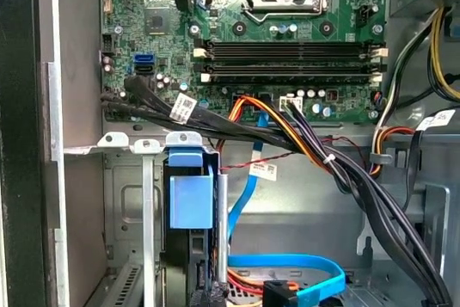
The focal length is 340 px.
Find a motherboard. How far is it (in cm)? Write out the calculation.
Pixel: (278, 32)
Opposite edges: (102, 42), (383, 42)
Size in the image = 383 - 102 = 281 px
True size ~ 23.9 cm
Distance from the camera = focal length * true size / size in the image = 340 * 23.9 / 281 = 28.9 cm
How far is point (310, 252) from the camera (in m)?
0.329
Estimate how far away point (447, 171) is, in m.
0.218
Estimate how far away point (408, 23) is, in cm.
29.6
